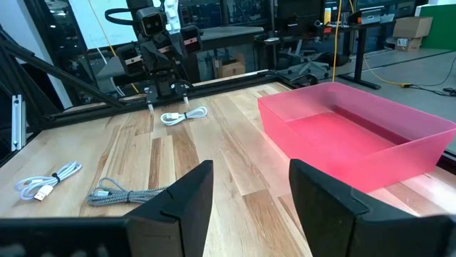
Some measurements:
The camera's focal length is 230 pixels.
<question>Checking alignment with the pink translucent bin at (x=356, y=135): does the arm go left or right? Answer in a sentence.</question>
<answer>To center on the pink translucent bin at (x=356, y=135), the arm must translate right.</answer>
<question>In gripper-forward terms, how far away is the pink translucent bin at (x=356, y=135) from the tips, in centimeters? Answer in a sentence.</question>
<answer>The pink translucent bin at (x=356, y=135) lies ahead of the gripper tips, along the gripper axis, by 30.2 cm.</answer>
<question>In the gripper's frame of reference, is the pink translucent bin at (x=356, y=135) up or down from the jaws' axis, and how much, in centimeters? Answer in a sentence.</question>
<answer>For the arm to point straight at the pink translucent bin at (x=356, y=135), its up/down shift in the gripper's own frame is 10.6 cm down.</answer>
